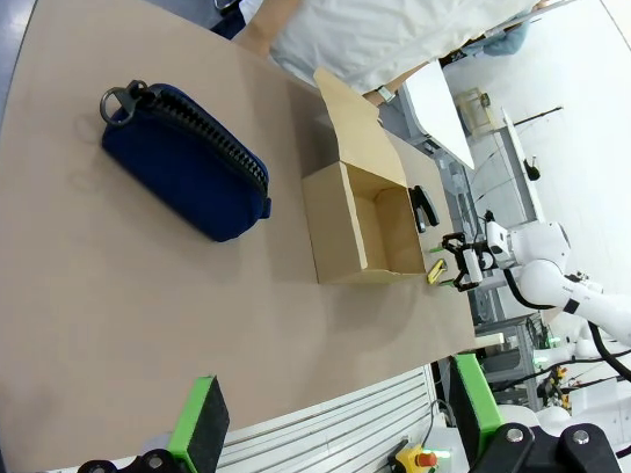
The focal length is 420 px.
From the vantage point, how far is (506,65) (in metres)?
4.077

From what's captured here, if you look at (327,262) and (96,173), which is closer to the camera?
(96,173)

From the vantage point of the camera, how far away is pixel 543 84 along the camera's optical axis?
12.522 feet

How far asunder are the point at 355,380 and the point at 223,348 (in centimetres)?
27.7

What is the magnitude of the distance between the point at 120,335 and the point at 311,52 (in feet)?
2.248

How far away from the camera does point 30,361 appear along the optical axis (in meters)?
0.308

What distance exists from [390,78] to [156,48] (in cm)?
60.4

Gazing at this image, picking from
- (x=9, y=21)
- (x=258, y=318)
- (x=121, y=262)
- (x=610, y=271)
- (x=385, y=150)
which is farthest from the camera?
(x=610, y=271)

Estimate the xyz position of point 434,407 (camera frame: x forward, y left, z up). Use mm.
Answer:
(1133, -348, -501)

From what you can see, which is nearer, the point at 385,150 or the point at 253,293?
the point at 253,293

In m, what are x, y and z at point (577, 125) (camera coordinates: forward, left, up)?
(3.603, -2.637, 1.157)

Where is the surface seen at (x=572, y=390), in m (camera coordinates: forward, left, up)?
(2.425, -1.797, -1.062)

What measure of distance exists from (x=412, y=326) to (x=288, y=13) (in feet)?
2.295

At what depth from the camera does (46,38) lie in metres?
0.391

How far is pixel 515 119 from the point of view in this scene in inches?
158.26

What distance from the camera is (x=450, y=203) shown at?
396.4 cm

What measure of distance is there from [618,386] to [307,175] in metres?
2.830

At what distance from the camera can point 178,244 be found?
1.583 ft

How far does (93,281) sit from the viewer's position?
383mm

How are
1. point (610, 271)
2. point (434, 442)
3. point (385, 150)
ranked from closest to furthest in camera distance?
1. point (385, 150)
2. point (434, 442)
3. point (610, 271)

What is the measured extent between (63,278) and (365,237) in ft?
1.924

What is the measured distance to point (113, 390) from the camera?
36.4 centimetres

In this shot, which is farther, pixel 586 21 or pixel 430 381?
pixel 586 21
